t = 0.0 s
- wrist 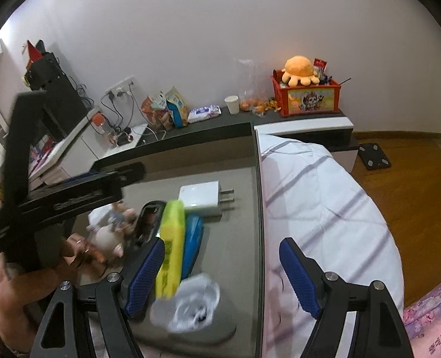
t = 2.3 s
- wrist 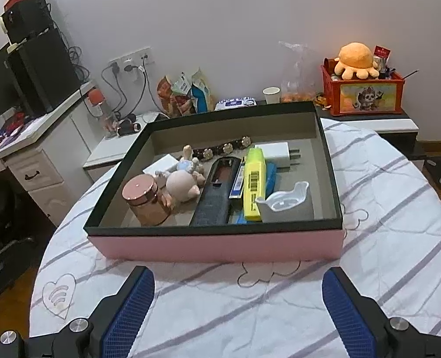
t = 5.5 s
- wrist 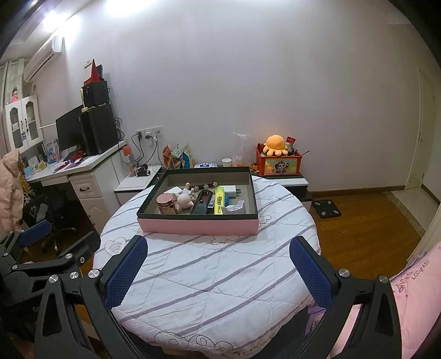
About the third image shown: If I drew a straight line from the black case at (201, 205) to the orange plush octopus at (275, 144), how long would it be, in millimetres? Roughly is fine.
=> 925 mm
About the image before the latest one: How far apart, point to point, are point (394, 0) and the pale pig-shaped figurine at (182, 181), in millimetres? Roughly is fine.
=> 1256 mm
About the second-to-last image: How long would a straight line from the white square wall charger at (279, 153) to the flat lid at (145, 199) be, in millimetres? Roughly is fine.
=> 181 mm
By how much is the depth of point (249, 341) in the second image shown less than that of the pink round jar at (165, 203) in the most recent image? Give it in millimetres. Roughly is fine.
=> 206 mm
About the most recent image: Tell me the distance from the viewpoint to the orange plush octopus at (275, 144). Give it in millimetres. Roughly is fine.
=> 1154 mm
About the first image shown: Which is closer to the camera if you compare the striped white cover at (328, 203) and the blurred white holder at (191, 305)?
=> The blurred white holder
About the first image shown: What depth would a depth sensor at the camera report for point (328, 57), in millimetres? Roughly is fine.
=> 749 mm
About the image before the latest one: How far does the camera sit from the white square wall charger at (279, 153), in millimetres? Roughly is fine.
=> 353 mm
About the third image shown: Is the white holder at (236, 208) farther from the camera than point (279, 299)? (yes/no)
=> Yes
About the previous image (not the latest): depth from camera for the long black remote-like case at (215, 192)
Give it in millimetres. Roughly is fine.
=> 335 mm
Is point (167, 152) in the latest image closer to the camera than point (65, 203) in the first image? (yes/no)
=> No
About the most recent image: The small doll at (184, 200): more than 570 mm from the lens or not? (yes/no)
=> No
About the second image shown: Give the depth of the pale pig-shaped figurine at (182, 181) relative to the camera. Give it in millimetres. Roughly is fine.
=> 337 mm
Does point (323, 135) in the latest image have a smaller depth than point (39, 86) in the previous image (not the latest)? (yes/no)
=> No
